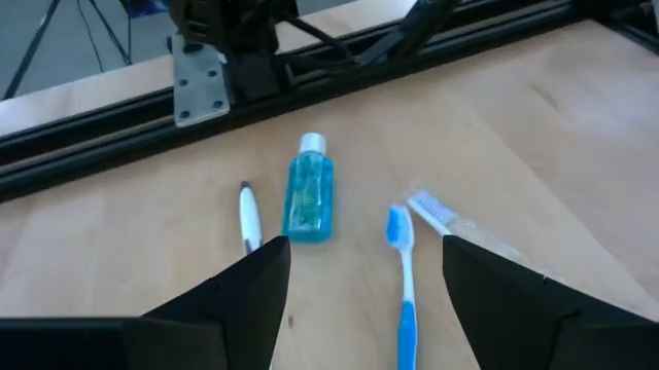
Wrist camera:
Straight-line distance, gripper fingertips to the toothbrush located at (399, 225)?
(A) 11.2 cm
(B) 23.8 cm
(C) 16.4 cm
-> (A) 11.2 cm
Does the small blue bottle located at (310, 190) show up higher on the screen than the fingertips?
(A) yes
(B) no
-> (A) yes
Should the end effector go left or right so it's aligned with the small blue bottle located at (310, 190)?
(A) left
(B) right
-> (A) left
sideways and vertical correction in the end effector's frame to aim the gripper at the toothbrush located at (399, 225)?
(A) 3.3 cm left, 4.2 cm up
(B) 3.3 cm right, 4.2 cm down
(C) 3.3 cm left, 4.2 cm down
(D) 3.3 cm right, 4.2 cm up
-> (B) 3.3 cm right, 4.2 cm down
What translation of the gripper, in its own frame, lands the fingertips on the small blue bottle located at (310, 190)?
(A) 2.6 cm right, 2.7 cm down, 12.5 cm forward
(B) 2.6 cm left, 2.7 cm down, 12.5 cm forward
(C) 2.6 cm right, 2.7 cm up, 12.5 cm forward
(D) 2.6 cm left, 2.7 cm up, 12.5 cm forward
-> (B) 2.6 cm left, 2.7 cm down, 12.5 cm forward
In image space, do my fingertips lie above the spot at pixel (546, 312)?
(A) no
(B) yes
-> (B) yes
